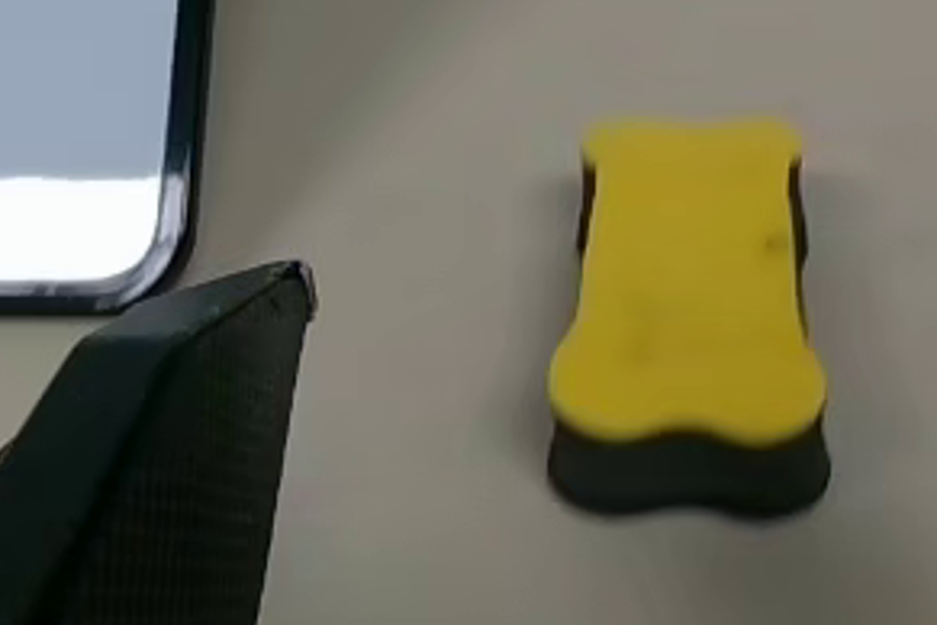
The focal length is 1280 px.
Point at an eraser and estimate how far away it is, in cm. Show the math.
Pixel: (690, 307)
Opposite edges: (571, 318), (806, 318)
Size in pixels = 806 - 571 = 235 px
Physical size ≈ 3.7 cm
Distance = focal length * physical size / size in pixels = 1280 * 3.7 / 235 = 20.2 cm
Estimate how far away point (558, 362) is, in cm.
19.4
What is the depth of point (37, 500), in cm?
6.4
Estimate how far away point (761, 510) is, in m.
0.190
